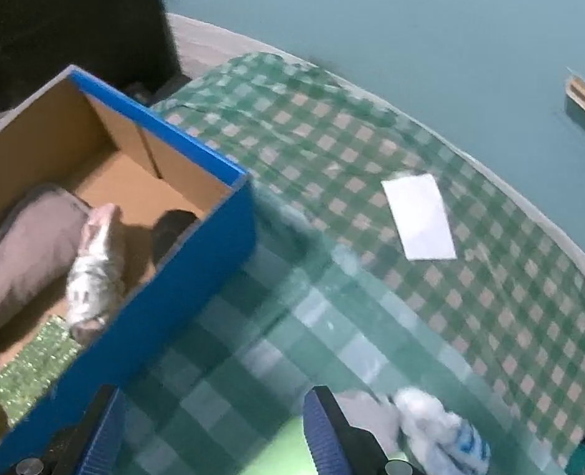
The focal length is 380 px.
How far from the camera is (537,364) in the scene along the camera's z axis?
64.3cm

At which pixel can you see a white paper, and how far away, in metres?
(423, 215), 0.750 metres

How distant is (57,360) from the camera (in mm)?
273

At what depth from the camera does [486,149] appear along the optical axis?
0.735 metres

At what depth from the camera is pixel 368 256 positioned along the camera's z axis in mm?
709

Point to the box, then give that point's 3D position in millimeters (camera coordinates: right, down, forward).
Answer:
(166,281), at (-78, 26, 227)

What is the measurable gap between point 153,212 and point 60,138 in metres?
0.130

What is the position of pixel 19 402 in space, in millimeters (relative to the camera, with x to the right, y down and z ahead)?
(-237, 140, 251)

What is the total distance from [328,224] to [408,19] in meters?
0.444

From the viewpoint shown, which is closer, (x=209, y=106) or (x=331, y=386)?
(x=331, y=386)

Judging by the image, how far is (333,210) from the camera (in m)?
0.772

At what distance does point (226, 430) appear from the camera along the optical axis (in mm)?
272

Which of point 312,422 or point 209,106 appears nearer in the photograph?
point 312,422

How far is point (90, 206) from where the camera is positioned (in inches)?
13.91

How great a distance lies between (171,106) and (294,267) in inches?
27.23

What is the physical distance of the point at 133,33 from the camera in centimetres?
94.9

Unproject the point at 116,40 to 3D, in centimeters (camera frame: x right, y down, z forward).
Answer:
(-45.8, -58.2, 91.0)

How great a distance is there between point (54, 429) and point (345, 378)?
0.750 feet
